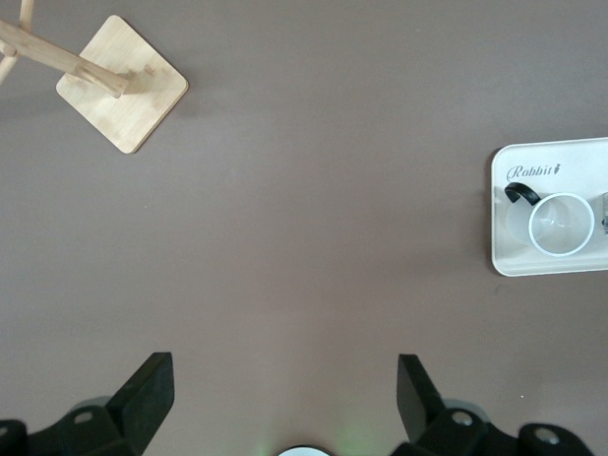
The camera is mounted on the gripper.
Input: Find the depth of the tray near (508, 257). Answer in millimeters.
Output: 645 millimeters.
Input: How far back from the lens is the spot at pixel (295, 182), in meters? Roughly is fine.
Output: 0.65 meters.
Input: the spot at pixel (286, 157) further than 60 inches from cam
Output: No.
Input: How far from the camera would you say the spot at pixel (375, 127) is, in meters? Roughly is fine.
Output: 0.63 meters.
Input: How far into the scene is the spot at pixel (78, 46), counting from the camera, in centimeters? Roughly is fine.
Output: 63 centimeters.
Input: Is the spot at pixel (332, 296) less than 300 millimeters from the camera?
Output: No.
